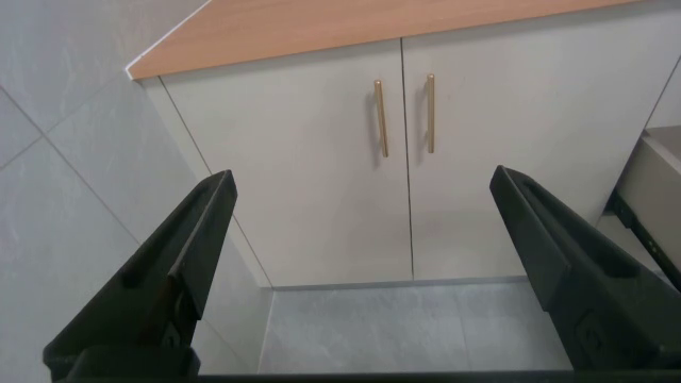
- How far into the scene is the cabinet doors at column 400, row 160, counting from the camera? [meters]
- That's 0.660 m.
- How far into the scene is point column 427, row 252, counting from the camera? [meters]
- That's 0.858 m.
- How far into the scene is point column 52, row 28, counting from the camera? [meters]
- That's 0.432 m.
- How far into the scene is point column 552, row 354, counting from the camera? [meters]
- That's 0.839 m.
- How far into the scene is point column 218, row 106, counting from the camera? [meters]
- That's 0.594 m.
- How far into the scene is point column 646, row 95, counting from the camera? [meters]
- That's 0.545 m.
